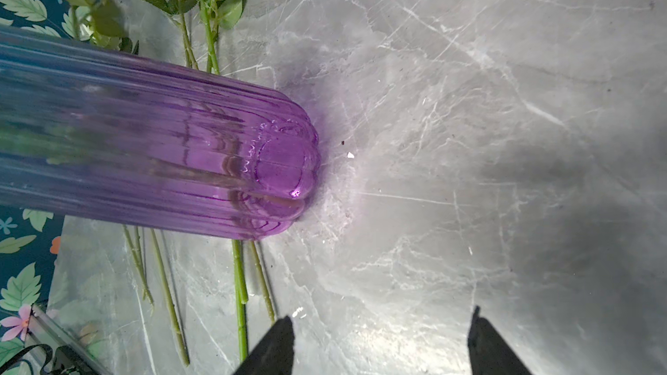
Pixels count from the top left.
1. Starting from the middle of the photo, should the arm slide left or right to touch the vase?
Left.
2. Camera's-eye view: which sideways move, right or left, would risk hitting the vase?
Left.
